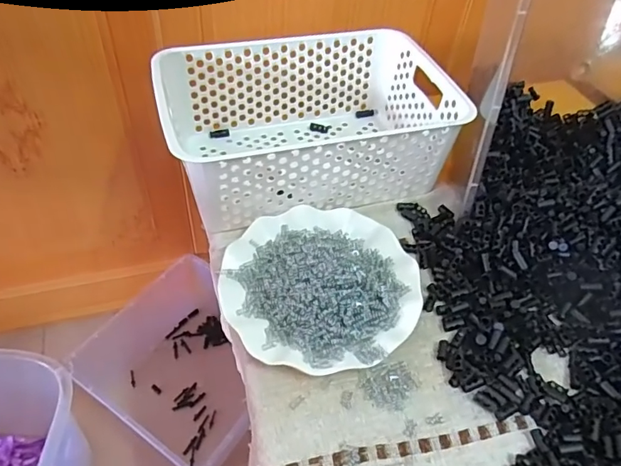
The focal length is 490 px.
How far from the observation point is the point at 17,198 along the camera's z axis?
2.434 ft

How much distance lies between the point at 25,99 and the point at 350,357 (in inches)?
21.17

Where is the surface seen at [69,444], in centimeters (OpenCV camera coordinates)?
(-32.6, 28.6, 66.0)

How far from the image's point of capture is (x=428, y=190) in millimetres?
557

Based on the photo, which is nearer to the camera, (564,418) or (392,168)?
(564,418)

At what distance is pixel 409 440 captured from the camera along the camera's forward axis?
383 millimetres

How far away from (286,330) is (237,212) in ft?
0.46

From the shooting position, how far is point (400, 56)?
0.61 m

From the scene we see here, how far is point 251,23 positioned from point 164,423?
2.207 ft

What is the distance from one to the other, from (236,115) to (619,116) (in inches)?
17.96

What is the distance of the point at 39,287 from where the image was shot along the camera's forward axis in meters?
0.91

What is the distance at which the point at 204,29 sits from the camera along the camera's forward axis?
63.9cm

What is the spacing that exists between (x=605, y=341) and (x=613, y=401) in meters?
0.06

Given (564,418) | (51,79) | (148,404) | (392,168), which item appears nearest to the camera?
(564,418)

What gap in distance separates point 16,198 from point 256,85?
1.394 feet

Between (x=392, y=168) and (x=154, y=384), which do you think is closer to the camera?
(x=392, y=168)

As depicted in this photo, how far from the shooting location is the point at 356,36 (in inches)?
23.80

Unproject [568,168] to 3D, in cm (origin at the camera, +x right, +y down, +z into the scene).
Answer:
(29.9, -7.5, 56.7)

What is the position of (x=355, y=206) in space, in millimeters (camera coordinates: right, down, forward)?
(50, -30, 542)

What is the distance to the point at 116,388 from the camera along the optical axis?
2.920 feet

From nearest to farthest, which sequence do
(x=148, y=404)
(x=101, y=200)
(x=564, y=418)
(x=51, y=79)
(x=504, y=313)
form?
(x=564, y=418) < (x=504, y=313) < (x=51, y=79) < (x=101, y=200) < (x=148, y=404)

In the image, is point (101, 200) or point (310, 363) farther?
point (101, 200)

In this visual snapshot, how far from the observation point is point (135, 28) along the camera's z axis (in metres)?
0.61
